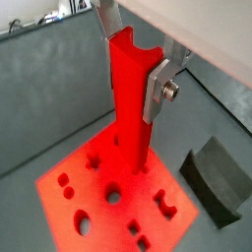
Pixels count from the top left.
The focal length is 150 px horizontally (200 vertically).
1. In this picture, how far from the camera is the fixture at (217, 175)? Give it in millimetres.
~368 millimetres.
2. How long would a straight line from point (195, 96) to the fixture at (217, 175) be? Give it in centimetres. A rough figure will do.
~21 centimetres.
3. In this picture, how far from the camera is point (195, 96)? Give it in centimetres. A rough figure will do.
~50 centimetres.
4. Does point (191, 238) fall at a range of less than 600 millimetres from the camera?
Yep.
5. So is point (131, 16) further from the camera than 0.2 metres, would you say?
Yep.
